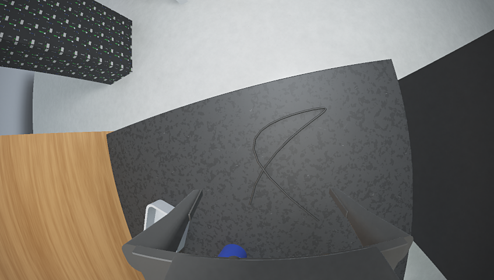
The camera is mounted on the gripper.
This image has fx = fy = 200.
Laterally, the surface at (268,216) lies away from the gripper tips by 1.0 inches to the right.
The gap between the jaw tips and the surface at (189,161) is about 14.1 inches.
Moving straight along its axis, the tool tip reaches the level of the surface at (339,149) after 9.4 inches.
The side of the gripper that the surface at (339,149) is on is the right.
